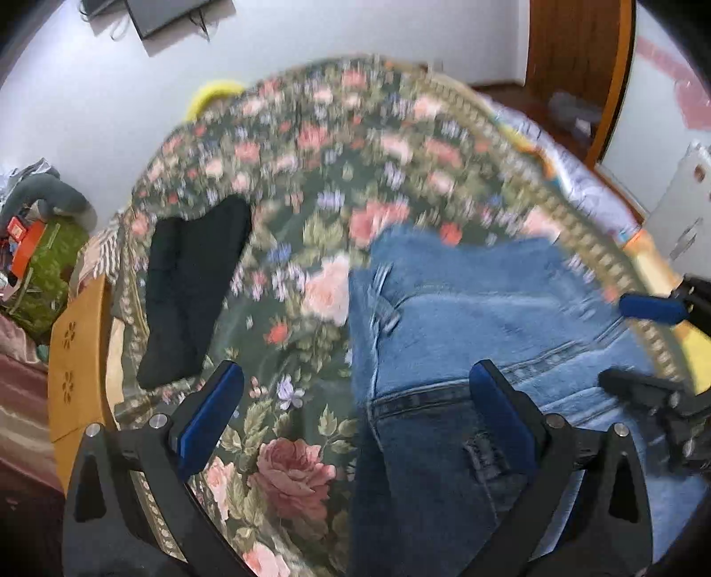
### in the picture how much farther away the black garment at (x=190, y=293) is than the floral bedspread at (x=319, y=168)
0.05 meters farther.

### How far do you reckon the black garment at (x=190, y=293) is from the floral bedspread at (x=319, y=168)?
Looks like 0.24 meters.

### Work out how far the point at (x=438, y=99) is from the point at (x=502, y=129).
Approximately 0.12 meters.

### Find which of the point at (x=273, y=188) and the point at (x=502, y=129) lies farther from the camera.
I think the point at (x=502, y=129).

